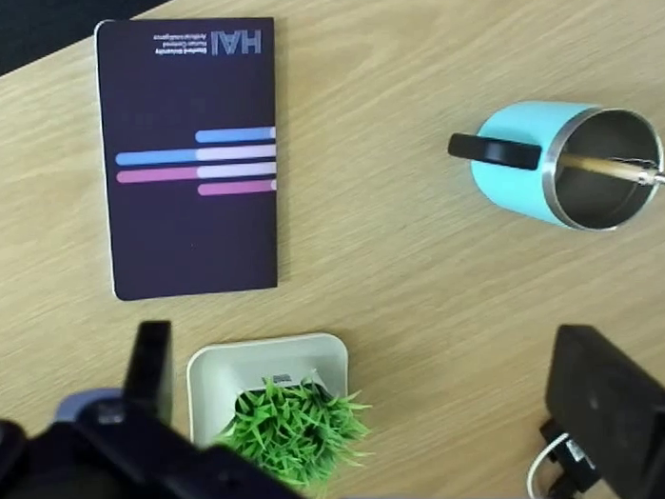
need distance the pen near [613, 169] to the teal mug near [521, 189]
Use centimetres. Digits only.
6.3
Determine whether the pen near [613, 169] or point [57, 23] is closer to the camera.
pen near [613, 169]
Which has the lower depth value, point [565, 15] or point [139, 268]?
point [139, 268]
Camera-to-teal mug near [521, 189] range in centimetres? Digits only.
54.6
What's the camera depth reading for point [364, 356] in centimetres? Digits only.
62.8
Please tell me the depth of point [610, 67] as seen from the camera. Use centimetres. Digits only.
64.5
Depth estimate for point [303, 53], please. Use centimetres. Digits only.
55.1
